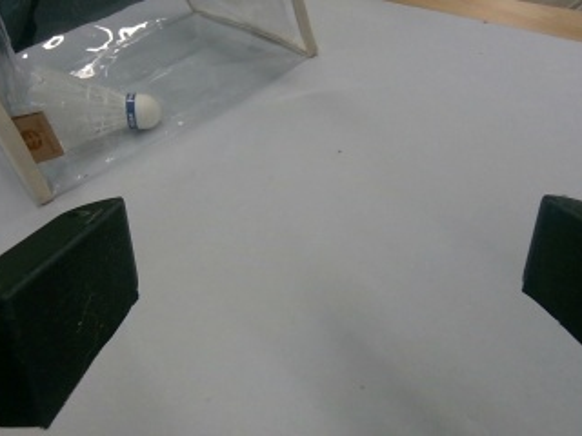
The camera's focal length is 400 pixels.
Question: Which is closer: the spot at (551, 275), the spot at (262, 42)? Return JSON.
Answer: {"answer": "spot at (551, 275)"}

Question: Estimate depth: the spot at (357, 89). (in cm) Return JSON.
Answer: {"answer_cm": 30.0}

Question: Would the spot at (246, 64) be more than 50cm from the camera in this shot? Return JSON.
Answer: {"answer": false}

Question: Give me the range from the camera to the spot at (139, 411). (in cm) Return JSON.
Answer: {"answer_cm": 16.8}

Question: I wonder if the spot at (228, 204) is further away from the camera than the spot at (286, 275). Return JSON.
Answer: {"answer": true}

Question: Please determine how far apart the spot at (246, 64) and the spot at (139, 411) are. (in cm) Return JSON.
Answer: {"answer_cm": 29.2}

